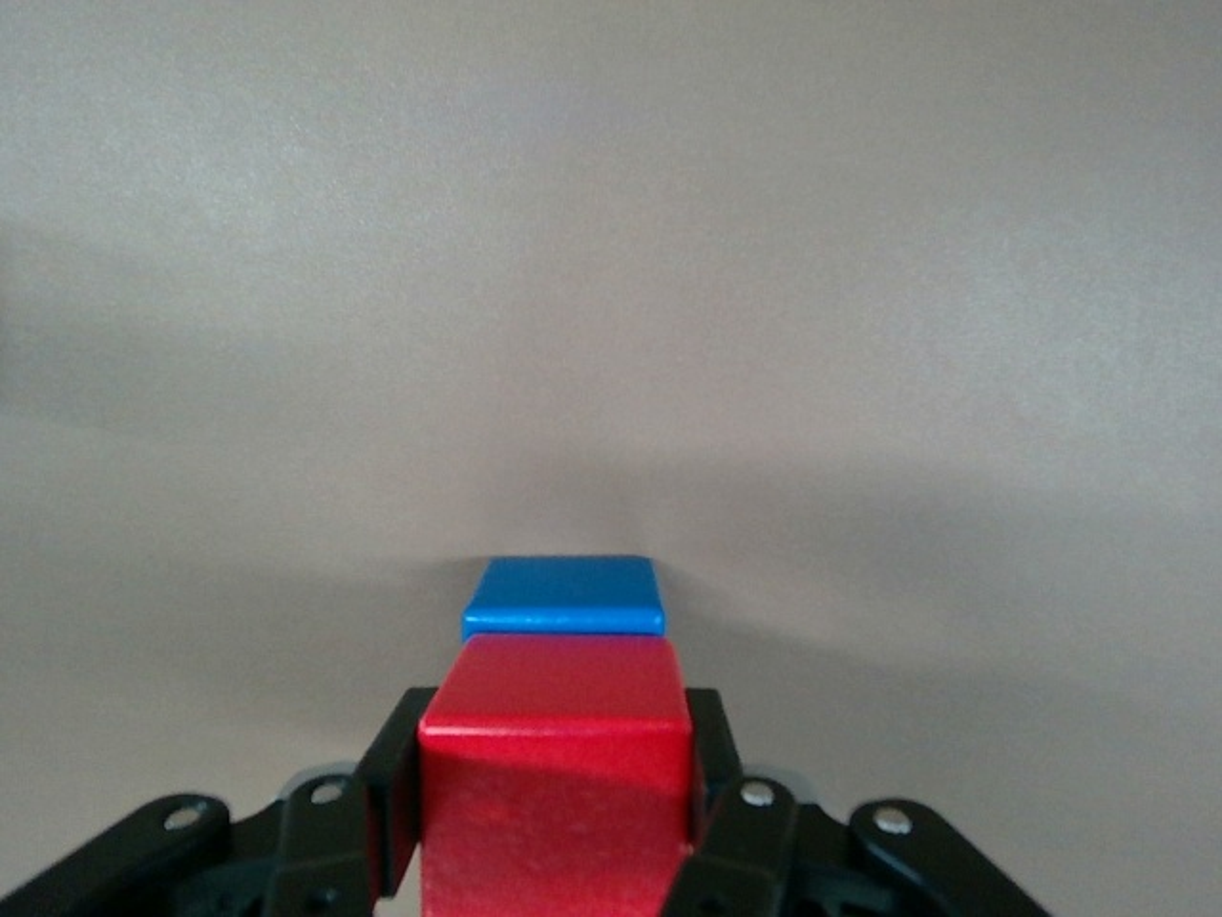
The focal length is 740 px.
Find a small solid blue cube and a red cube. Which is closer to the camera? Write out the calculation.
Small solid blue cube: at (568, 595), depth: about 18.5 cm
Red cube: at (558, 791), depth: about 13.2 cm
Comparison: 13.2 < 18.5
Answer: red cube
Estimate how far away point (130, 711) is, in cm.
22.3
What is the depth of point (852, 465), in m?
0.219
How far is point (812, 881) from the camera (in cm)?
10.4
